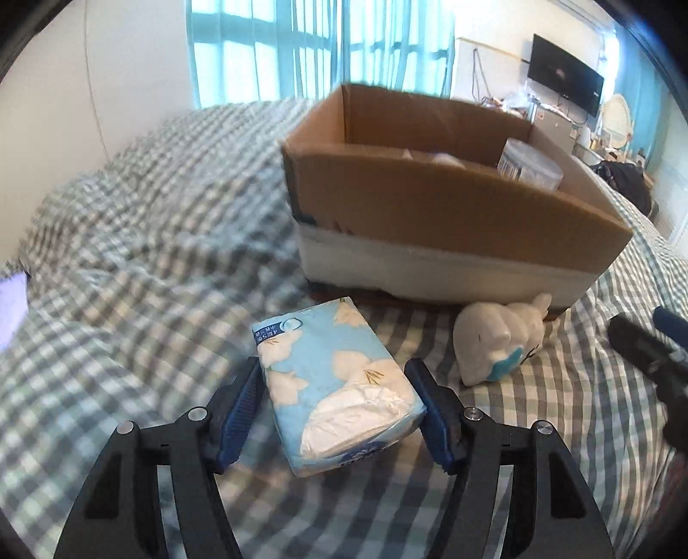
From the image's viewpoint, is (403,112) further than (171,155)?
No

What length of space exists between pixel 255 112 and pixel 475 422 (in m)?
0.612

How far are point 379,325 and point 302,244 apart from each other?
2.78 inches

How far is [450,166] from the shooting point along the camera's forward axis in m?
0.089

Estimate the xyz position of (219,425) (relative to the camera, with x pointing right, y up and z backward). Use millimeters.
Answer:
(-35, -40, -69)

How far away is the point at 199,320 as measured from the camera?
15.2 cm

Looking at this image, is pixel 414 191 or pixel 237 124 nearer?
pixel 414 191

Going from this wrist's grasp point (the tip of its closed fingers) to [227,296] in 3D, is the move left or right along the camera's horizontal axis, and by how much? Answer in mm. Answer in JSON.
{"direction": "left", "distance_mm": 72}

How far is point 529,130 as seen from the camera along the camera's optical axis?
0.183 m

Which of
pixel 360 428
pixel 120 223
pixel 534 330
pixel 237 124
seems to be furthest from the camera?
pixel 237 124

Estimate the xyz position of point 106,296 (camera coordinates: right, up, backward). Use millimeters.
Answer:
(-182, -2, -154)

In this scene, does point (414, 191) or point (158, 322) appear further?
point (158, 322)

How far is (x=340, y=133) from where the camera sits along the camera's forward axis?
0.215 metres

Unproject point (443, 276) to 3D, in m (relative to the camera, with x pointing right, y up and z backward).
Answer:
(0.060, 0.010, -0.136)

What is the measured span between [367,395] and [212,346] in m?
0.103

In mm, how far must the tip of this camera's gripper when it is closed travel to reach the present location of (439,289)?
74

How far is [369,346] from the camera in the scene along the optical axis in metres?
0.102

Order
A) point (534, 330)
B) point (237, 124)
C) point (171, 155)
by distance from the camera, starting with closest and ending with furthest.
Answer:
1. point (534, 330)
2. point (171, 155)
3. point (237, 124)

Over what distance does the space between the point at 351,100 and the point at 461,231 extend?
196 millimetres

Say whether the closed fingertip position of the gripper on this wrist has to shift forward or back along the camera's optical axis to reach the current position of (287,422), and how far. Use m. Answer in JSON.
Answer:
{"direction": "back", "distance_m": 0.050}

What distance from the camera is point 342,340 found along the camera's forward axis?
0.106 m

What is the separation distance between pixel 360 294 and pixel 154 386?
14.4cm

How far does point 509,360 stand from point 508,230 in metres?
0.070

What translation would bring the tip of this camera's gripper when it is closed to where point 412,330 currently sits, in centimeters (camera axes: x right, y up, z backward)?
(5.1, 1.2, -3.3)

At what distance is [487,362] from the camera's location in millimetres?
121

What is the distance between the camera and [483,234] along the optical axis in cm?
10.9

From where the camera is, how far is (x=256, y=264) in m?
0.185
